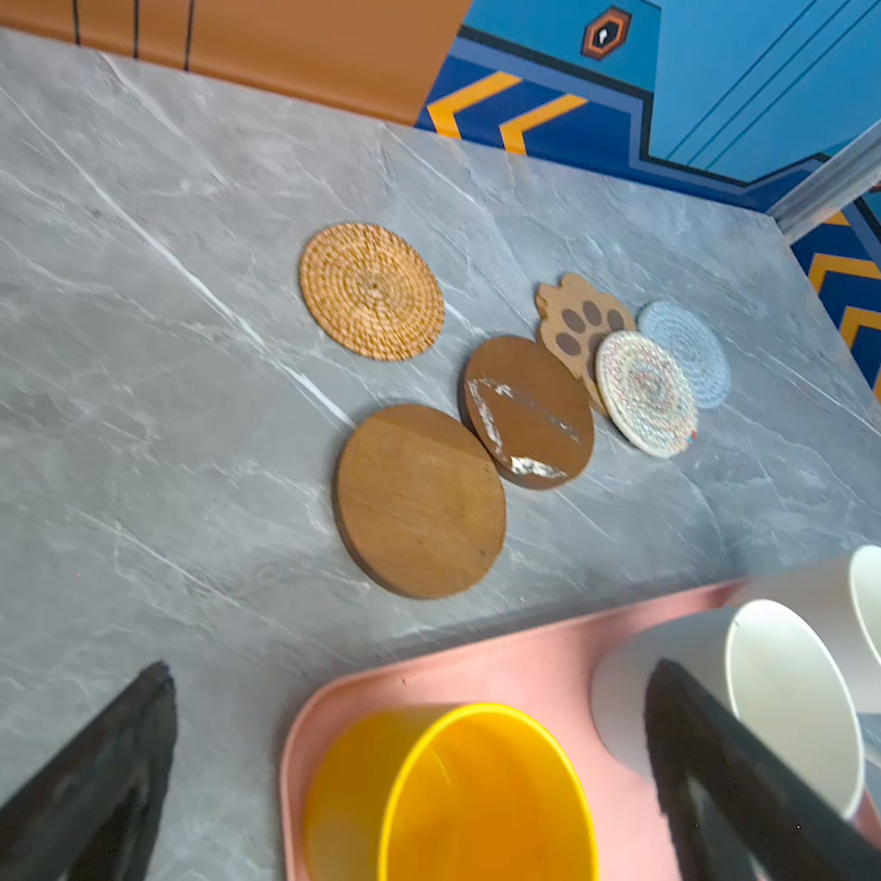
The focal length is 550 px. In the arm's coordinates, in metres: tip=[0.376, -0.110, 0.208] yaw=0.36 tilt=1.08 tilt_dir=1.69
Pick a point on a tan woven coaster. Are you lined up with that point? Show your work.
Tan woven coaster: at (371, 286)
Going straight down, the gripper lands at: (234, 735)
Gap right in the image ≈ 0.050 m
Gap up in the image ≈ 0.252 m
Image right, in the arm's axes = (cos(yaw), sin(yaw)) = (cos(0.36), sin(0.36)) = (0.936, 0.352)
Image up, in the arm's axes = (-sin(yaw), cos(yaw)) = (-0.352, 0.936)
Move = gap right × image right + gap up × image up = 0.050 × (0.936, 0.352) + 0.252 × (-0.352, 0.936) = (-0.042, 0.253) m
Target = tip + move = (0.376, -0.110) + (-0.042, 0.253) = (0.334, 0.143) m
Length of the move = √((-0.042)² + 0.253²) = 0.256 m
Lined up (within 0.02 m)? 0.256 ≥ 0.02, so no
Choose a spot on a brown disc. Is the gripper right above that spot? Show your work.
Brown disc: at (419, 489)
Going straight down, the gripper lands at: (234, 735)
Gap right in the image ≈ 0.085 m
Gap up in the image ≈ 0.116 m
Image right, in the arm's axes = (cos(yaw), sin(yaw)) = (cos(0.36), sin(0.36)) = (0.936, 0.352)
Image up, in the arm's axes = (-sin(yaw), cos(yaw)) = (-0.352, 0.936)
Move = gap right × image right + gap up × image up = 0.085 × (0.936, 0.352) + 0.116 × (-0.352, 0.936) = (0.039, 0.138) m
Target = tip + move = (0.376, -0.110) + (0.039, 0.138) = (0.415, 0.028) m
Length of the move = √(0.039² + 0.138²) = 0.143 m
Lined up (within 0.02 m)? 0.143 ≥ 0.02, so no
